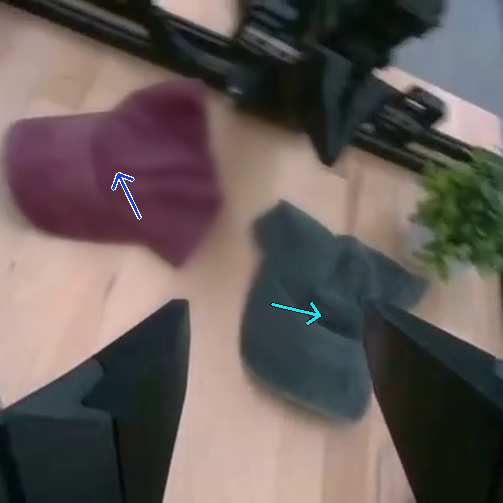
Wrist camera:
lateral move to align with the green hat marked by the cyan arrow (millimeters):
right 76
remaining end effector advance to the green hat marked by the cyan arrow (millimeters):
297
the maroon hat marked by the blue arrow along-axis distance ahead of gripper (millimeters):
329
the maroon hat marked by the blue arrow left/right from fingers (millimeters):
left 116
